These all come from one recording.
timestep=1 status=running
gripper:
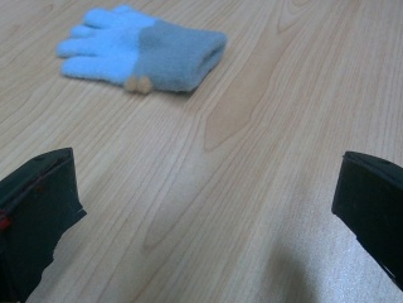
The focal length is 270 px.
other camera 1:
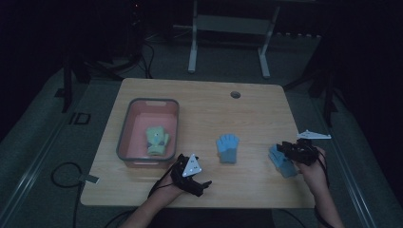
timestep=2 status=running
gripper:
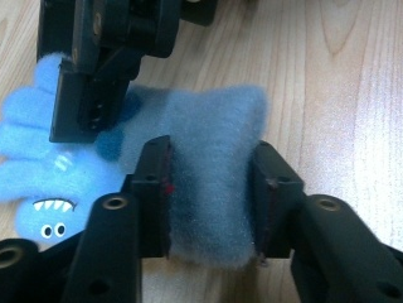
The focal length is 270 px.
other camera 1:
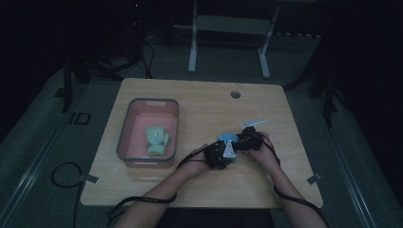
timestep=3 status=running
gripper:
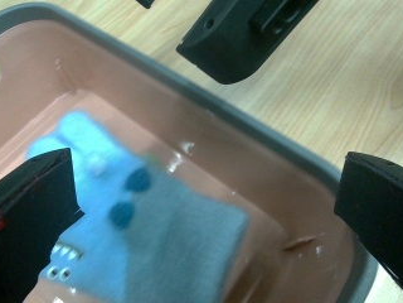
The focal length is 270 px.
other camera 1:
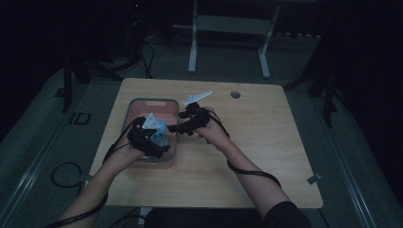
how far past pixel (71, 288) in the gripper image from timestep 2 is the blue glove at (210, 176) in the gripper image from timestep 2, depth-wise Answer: Approx. 4.2 centimetres
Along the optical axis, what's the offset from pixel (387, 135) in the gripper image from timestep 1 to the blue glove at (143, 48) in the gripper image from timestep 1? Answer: Approx. 3.3 centimetres
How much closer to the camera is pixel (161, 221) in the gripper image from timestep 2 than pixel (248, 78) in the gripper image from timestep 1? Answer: 10.8 centimetres
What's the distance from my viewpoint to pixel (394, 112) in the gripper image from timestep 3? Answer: Approx. 23.9 centimetres
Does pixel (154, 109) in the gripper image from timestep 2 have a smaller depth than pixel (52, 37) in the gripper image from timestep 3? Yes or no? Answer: Yes
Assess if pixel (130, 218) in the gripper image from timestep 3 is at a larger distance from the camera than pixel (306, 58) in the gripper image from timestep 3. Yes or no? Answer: No
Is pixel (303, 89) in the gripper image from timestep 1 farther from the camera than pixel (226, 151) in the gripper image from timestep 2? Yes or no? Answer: Yes
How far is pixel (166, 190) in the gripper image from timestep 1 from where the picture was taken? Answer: Approx. 13.3 centimetres
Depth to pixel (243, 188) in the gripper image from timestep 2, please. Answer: Approx. 8.8 centimetres
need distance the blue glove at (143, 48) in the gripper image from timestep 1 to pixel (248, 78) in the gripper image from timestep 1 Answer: Approx. 7.5 centimetres
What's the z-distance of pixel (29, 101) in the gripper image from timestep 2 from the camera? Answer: Approx. 12.7 centimetres
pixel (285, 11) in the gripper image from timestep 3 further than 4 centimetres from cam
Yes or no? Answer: Yes
